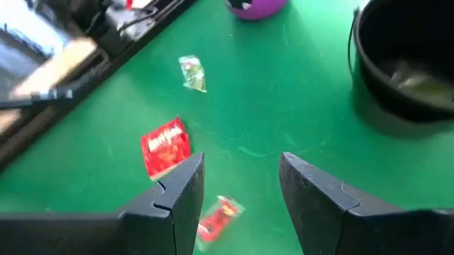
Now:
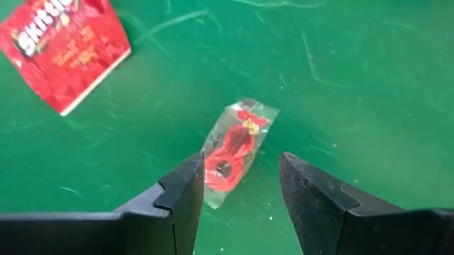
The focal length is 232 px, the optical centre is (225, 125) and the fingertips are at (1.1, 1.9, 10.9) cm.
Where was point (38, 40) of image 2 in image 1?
[157, 146]
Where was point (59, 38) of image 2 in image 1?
[164, 148]
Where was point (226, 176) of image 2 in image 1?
[211, 230]
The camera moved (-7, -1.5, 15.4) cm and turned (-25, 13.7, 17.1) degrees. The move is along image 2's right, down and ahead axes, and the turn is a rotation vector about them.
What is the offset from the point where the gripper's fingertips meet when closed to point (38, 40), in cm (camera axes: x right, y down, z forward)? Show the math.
Match in image 1: (157, 146)
Lens distortion: small
With the camera's turn undone = (157, 146) rotated by (25, -13.7, -17.1) degrees = (81, 71)
Parallax in x = 81 - 38 = 43 px
Pixels from centre = 81 - 225 = -144 px
Depth = (focal length * move right - pixels from centre * move ahead) / parallax = (232 * (-7) - (-144) * 15.4) / 43 = (-1624 - (-2217.6)) / 43 = 593.6 / 43 = 13.8 cm
Right of the camera ~ -11.3 cm
Down from the camera ~ -5.1 cm
From the fingertips = (right, down, depth) - fingertips = (-11.3, -5.1, 13.8) - (1.1, 1.9, 10.9) = (-12.4, -7.0, 2.9) cm
If I closed now, would that point be between the fingertips? no
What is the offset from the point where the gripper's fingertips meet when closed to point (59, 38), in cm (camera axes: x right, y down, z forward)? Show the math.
Match in image 1: (164, 148)
Lens distortion: small
With the camera's turn undone = (164, 148) rotated by (25, -13.7, -17.1) degrees = (91, 71)
Parallax in y = 71 - 38 = 33 px
Pixels from centre = 71 - 125 = -54 px
Depth = (focal length * move down - pixels from centre * move ahead) / parallax = (232 * (-1.5) - (-54) * 15.4) / 33 = (-348 - (-831.6)) / 33 = 483.6 / 33 = 14.7 cm
Right of the camera ~ -10.7 cm
Down from the camera ~ -5.6 cm
From the fingertips = (right, down, depth) - fingertips = (-10.7, -5.6, 14.7) - (1.1, 1.9, 10.9) = (-11.8, -7.5, 3.8) cm
If I closed now, would that point be between the fingertips? no
